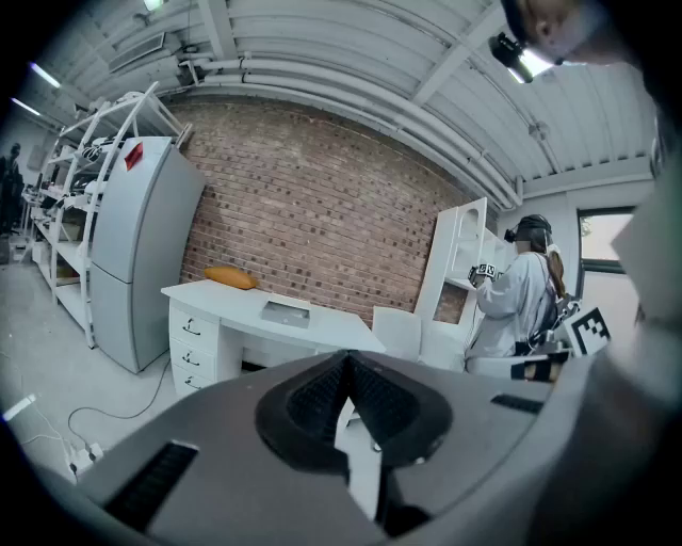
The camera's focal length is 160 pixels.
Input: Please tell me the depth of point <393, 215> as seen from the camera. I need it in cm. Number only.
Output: 140.0
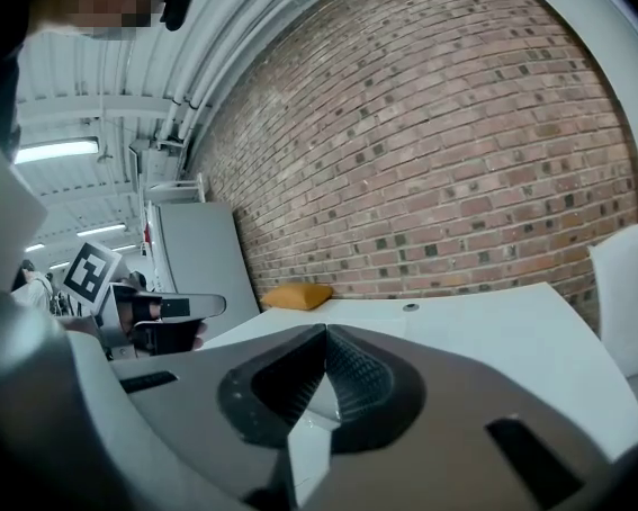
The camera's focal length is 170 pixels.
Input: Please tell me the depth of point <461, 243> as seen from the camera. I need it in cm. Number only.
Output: 46.4
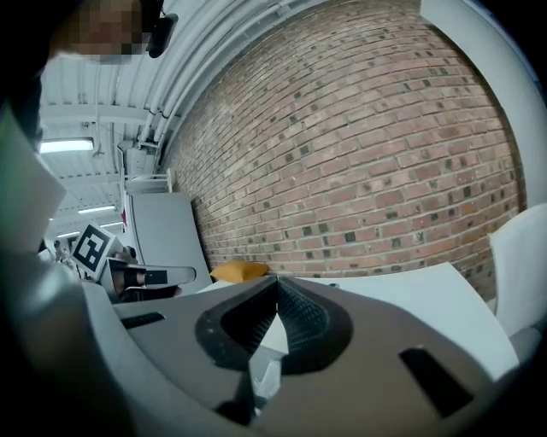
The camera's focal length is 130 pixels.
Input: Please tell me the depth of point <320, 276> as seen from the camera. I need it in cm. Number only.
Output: 56.5
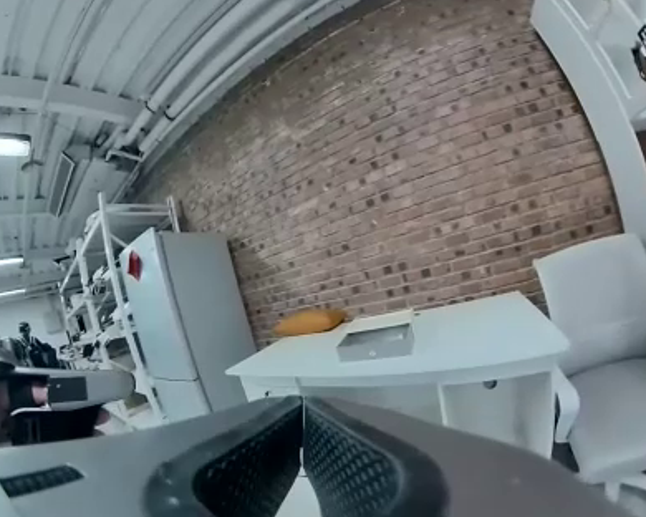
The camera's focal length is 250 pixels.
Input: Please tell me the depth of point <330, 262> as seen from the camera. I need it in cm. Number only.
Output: 138.3
